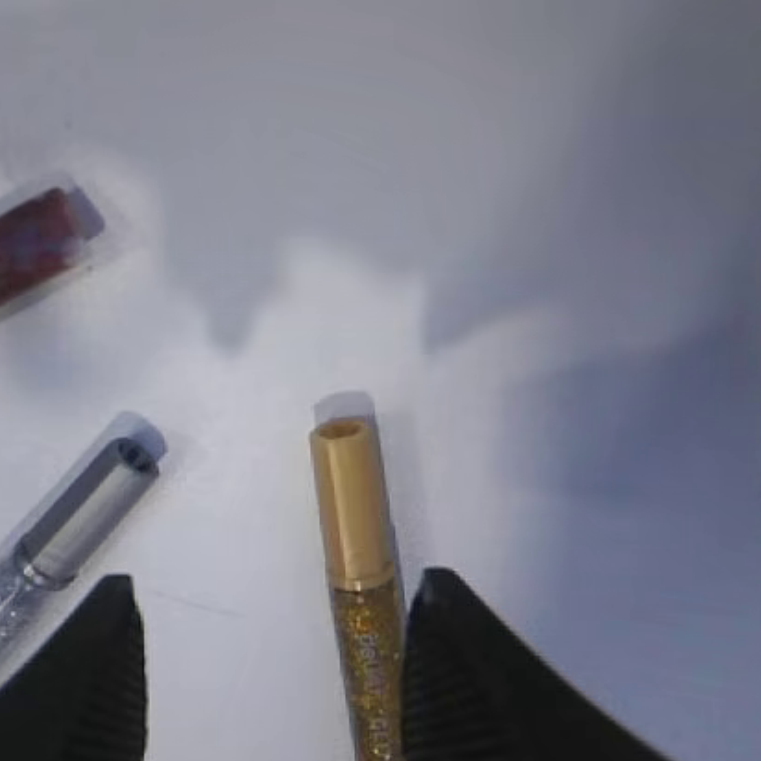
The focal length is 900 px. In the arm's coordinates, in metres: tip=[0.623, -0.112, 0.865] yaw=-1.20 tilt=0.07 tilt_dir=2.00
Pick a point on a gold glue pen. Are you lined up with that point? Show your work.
Gold glue pen: pixel (351, 488)
Going straight down, the gripper lands at: (287, 397)
Gap right in the image ≈ 0.013 m
Gap up in the image ≈ -0.014 m
Image right, in the arm's axes = (cos(yaw), sin(yaw)) = (cos(-1.20), sin(-1.20)) = (0.362, -0.932)
Image up, in the arm's axes = (-sin(yaw), cos(yaw)) = (0.932, 0.362)
Move = gap right * image right + gap up * image up = 0.013 * (0.362, -0.932) + (-0.014) * (0.932, 0.362) = (-0.008, -0.017) m
New position = tip + move = (0.623, -0.112) + (-0.008, -0.017) = (0.615, -0.129) m
Distance to move = sqrt((-0.008)^2 + (-0.017)^2) = 0.019 m
Lined up (within 0.02 m)? 0.019 < 0.02, so yes
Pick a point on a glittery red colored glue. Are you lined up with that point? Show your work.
Glittery red colored glue: pixel (23, 248)
Going straight down, the gripper lands at: (287, 397)
Gap right in the image ≈ -0.048 m
Gap up in the image ≈ 0.031 m
Image right, in the arm's axes = (cos(yaw), sin(yaw)) = (cos(-1.20), sin(-1.20)) = (0.362, -0.932)
Image up, in the arm's axes = (-sin(yaw), cos(yaw)) = (0.932, 0.362)
Move = gap right * image right + gap up * image up = -0.048 * (0.362, -0.932) + 0.031 * (0.932, 0.362) = (0.012, 0.056) m
New position = tip + move = (0.623, -0.112) + (0.012, 0.056) = (0.635, -0.056) m
Distance to move = sqrt(0.012^2 + 0.056^2) = 0.057 m
Lined up (within 0.02 m)? 0.057 >= 0.02, so no
